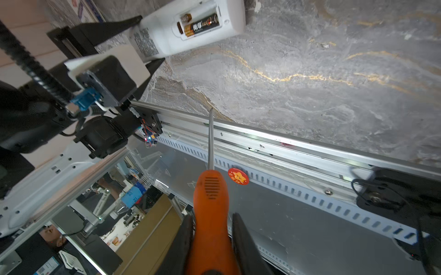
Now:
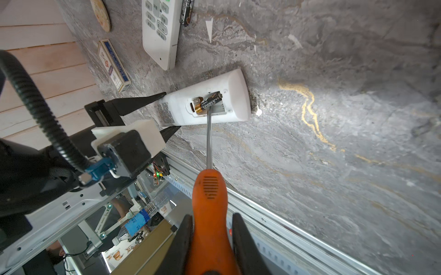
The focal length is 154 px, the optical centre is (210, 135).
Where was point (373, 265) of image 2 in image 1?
[364, 150]
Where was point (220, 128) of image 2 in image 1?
[215, 48]
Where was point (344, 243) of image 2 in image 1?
[339, 136]
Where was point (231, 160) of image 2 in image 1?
[228, 86]
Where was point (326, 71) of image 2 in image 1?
out of view
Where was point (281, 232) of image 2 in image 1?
[279, 152]
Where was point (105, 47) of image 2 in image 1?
out of view
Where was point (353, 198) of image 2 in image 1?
[351, 80]
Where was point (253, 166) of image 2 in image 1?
[252, 84]
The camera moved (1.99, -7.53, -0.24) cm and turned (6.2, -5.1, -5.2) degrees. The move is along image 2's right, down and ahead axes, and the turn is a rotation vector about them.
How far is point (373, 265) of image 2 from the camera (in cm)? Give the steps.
Same point in image 1: (364, 150)
Lens distortion: small, but non-square pixels can throw off triangulation
Depth by eye ≈ 15.8 cm
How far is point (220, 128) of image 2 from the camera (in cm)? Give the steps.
Same point in image 1: (215, 48)
Lens distortion: small, but non-square pixels can throw off triangulation
Depth by eye ≈ 21.5 cm
